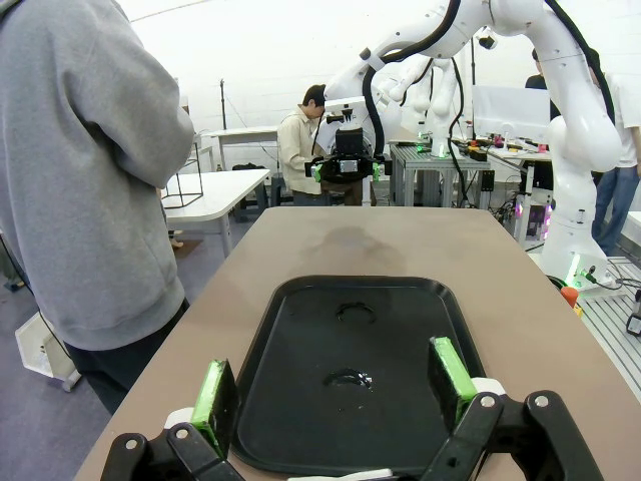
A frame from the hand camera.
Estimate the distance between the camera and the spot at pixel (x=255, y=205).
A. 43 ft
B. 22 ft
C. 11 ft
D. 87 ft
C
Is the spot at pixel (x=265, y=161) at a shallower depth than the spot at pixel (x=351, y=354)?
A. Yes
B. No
B
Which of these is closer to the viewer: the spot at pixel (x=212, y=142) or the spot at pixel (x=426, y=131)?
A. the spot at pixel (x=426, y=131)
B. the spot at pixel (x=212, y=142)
A
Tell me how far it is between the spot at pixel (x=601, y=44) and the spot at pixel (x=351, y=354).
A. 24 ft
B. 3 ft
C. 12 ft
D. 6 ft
C
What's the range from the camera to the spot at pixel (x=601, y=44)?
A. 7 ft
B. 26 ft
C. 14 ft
A
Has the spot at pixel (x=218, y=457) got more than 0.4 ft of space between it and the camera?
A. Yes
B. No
B
